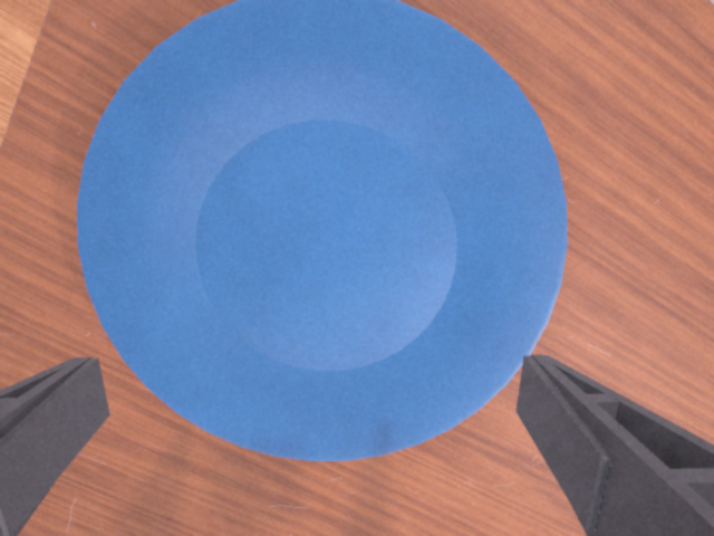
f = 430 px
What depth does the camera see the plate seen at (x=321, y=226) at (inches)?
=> 9 inches.
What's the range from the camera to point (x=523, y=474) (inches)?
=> 12 inches.
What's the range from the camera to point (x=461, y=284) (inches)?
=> 10 inches.
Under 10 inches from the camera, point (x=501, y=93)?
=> Yes.
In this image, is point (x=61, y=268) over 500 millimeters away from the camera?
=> No.
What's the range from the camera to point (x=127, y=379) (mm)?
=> 266 millimeters.
